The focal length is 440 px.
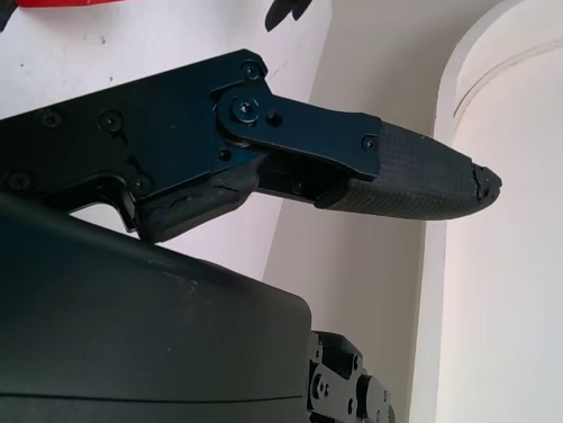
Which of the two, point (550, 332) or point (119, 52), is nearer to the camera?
point (119, 52)

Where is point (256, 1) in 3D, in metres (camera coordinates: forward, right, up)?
(0.527, -0.030, 0.257)

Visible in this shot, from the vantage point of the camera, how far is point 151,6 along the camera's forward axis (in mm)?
333

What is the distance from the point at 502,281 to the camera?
0.60m

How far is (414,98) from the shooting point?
0.76 m

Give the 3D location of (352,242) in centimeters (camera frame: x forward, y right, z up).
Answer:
(67.1, 10.6, -4.6)

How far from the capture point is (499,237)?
0.62 metres

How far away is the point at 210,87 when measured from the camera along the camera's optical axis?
82mm

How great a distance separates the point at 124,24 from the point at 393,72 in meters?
0.59

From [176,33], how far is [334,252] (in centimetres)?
40.6

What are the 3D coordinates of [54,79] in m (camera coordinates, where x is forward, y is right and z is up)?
(0.256, -0.135, 0.078)

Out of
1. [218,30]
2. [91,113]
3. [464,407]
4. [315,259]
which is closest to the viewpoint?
[91,113]

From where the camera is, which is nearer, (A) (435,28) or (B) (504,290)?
(B) (504,290)

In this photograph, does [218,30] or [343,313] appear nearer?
[218,30]

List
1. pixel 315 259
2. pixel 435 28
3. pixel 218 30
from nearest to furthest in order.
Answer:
pixel 218 30
pixel 315 259
pixel 435 28

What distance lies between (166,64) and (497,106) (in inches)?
22.53

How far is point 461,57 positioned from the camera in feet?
2.13

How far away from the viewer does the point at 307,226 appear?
0.70 metres

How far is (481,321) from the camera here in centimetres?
58.6

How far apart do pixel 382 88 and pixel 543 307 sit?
43.3cm

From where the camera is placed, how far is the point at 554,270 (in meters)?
0.59

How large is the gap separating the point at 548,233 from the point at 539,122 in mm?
189

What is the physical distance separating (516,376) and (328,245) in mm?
293
